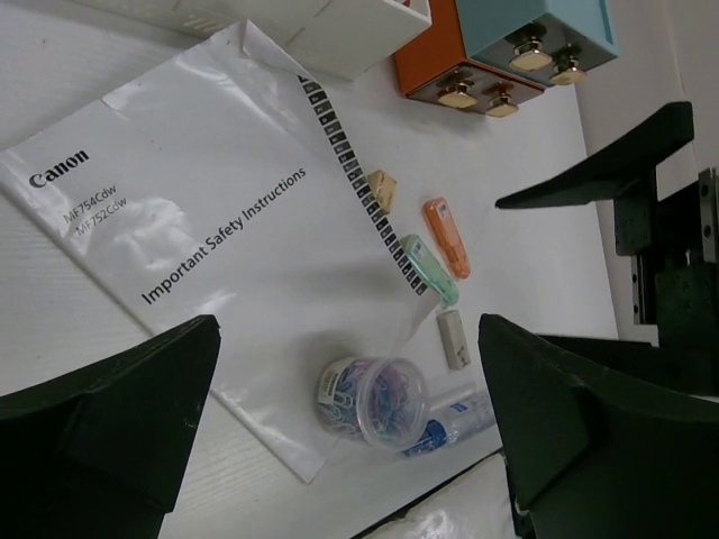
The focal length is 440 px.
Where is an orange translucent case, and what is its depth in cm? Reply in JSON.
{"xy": [438, 213], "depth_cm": 41.7}
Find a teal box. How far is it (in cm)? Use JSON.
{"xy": [547, 42], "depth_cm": 36.2}
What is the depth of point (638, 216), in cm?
25.8
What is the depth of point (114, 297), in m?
0.23
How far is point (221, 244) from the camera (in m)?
0.28
